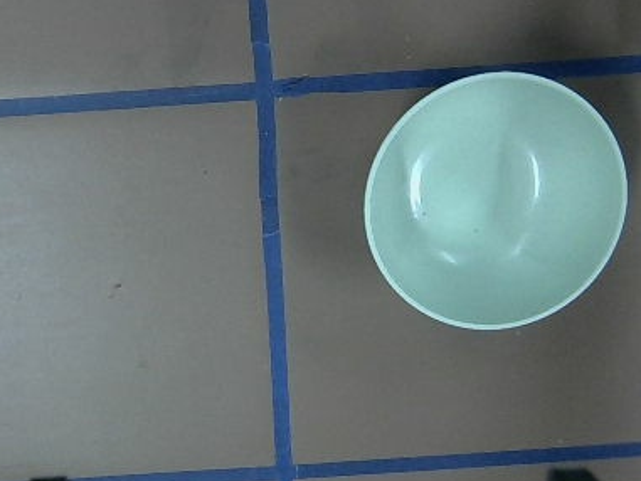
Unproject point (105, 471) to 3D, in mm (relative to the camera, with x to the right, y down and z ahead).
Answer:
(-136, 146, 489)

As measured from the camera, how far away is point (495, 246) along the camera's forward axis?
470 mm

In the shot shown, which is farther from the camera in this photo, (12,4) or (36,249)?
(36,249)

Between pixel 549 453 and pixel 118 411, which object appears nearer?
pixel 118 411

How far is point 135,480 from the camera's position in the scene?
49.3 cm

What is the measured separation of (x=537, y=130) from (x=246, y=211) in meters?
0.169

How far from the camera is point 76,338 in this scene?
18.37 inches

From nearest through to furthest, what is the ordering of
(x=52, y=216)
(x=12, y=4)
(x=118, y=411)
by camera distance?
(x=12, y=4) → (x=52, y=216) → (x=118, y=411)

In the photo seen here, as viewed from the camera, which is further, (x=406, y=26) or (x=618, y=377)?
(x=618, y=377)

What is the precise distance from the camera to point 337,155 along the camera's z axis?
1.495 ft

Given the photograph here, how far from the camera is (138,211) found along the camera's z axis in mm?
452

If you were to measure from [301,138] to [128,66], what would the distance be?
10.7 centimetres

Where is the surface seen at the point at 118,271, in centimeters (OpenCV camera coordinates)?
(-12.0, 1.9, 45.9)

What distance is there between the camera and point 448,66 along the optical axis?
0.450m

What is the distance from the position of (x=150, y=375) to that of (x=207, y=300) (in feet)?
0.198

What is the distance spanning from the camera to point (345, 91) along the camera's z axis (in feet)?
1.467

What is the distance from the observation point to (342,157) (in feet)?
1.496

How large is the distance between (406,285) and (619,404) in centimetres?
17.2

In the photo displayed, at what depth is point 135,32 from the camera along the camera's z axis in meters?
0.427

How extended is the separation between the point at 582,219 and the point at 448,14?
135mm

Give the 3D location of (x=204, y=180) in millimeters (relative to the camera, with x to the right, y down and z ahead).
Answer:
(-68, -35, 451)

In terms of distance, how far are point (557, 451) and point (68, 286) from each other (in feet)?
1.056

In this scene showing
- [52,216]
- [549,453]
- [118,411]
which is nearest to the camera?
[52,216]
